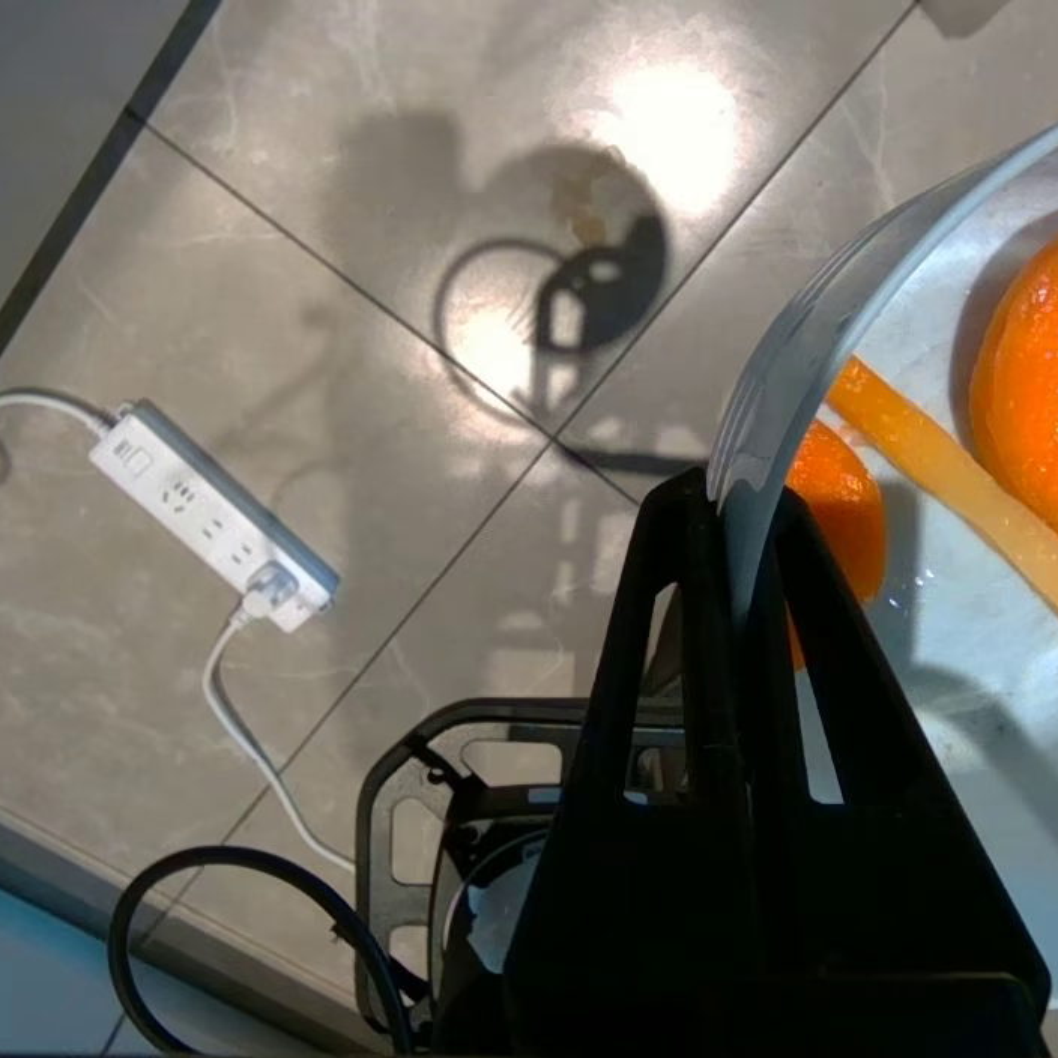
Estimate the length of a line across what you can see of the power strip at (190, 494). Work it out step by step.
Real span ≈ 21.1 cm
Edge pixels: (113, 426), (320, 609)
Apparent span = sqrt((320 - 113)^2 + (609 - 426)^2) = 276 px
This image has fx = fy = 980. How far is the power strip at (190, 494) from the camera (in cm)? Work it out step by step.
Depth = focal length * real span / apparent span = 980 * 21.1 / 276 = 74.9 cm
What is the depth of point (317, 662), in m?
0.870
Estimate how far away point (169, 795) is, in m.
0.918
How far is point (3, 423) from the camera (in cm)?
77.5
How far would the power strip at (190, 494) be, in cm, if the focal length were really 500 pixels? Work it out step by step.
Depth = focal length * real span / apparent span = 500 * 21.1 / 276 = 38.2 cm
